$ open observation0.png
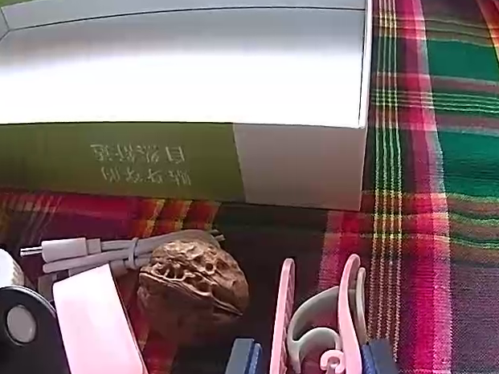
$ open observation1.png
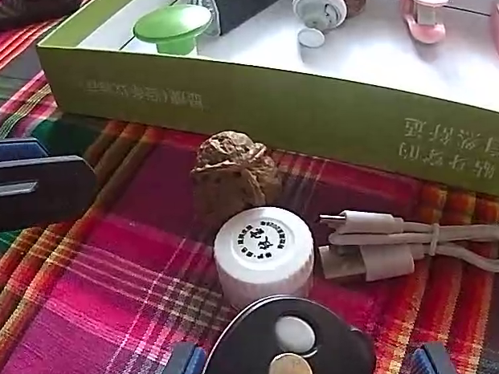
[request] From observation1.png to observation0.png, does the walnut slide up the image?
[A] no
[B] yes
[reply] A
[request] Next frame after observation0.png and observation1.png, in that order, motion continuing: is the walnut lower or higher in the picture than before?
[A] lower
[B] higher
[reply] B
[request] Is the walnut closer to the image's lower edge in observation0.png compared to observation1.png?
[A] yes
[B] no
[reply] A
